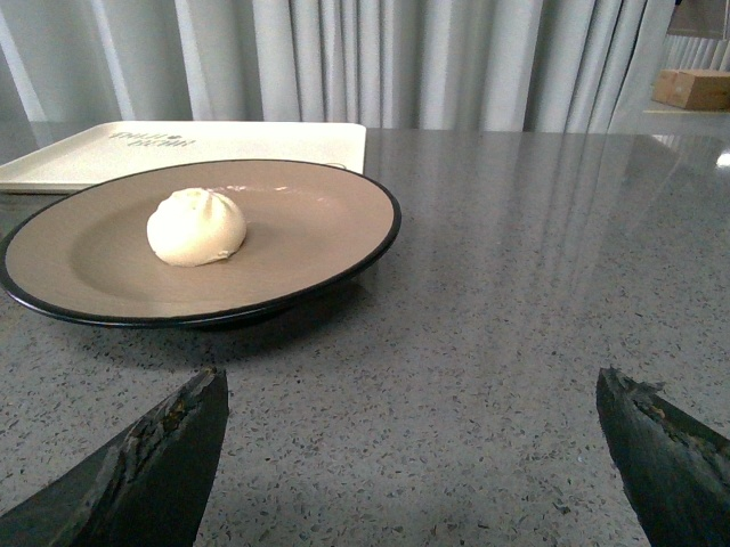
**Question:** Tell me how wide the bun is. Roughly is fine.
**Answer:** 56 mm.

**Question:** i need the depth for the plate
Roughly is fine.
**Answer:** 293 mm.

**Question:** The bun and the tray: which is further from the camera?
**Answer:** The tray.

